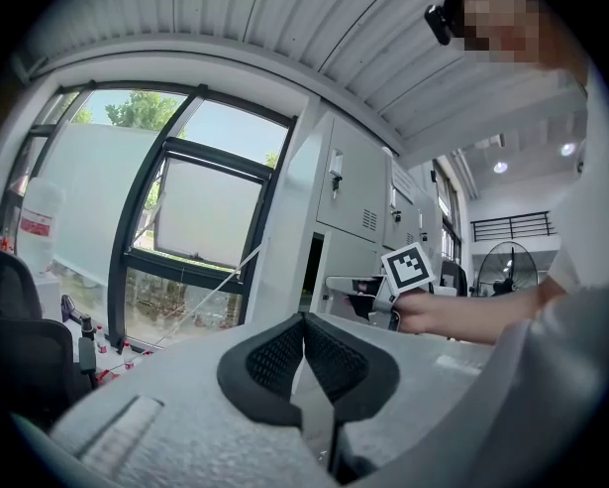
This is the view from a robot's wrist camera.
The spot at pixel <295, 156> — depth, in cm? 71.4 centimeters
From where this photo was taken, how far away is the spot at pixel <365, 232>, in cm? 47.9 centimeters
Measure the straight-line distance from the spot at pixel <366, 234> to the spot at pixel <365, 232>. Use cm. 0.8 centimeters
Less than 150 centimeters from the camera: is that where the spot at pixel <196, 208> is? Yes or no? yes
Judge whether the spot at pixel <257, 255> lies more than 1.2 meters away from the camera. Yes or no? no
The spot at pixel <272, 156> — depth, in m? 1.170 meters
